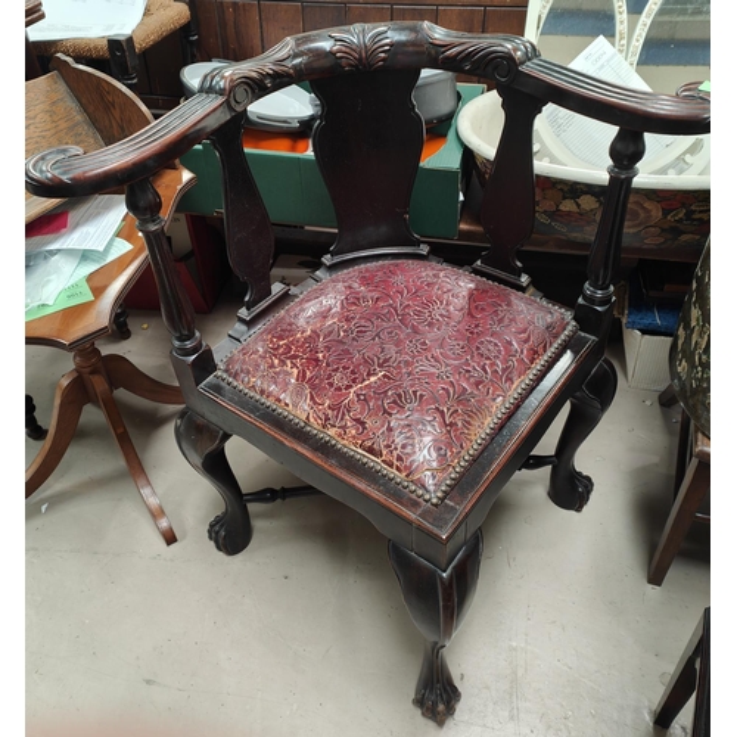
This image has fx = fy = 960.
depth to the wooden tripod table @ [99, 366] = 53 inches
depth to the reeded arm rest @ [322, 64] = 44 inches
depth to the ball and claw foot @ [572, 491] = 53 inches
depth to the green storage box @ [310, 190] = 56 inches
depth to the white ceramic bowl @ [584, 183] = 52 inches
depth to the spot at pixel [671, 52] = 57 inches
